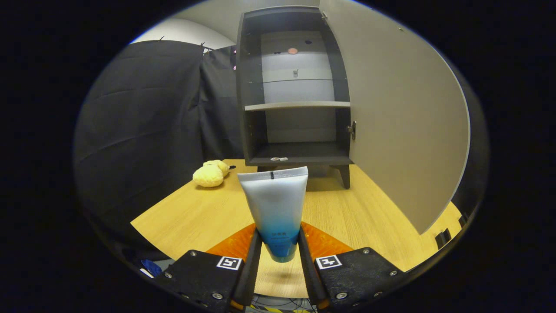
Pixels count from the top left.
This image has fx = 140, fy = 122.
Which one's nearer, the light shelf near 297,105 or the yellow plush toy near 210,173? The light shelf sits closer.
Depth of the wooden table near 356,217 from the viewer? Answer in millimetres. Its depth is about 308 millimetres.
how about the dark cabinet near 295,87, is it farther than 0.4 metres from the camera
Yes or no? yes
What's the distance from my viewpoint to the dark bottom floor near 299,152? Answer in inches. About 19.4 inches from the camera.
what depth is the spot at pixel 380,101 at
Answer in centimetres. It's 19.8 centimetres away.
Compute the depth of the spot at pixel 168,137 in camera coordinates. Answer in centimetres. Close to 71.5 centimetres.
